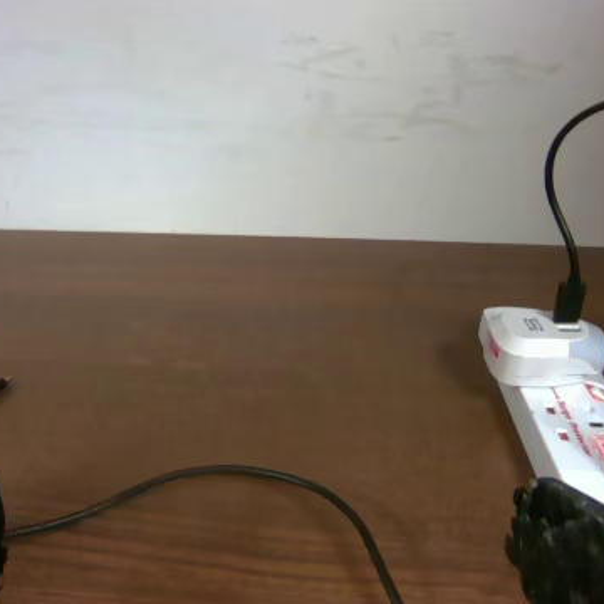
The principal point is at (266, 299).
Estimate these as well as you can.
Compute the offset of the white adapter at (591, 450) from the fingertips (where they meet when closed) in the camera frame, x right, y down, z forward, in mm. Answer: (182, 49, 207)
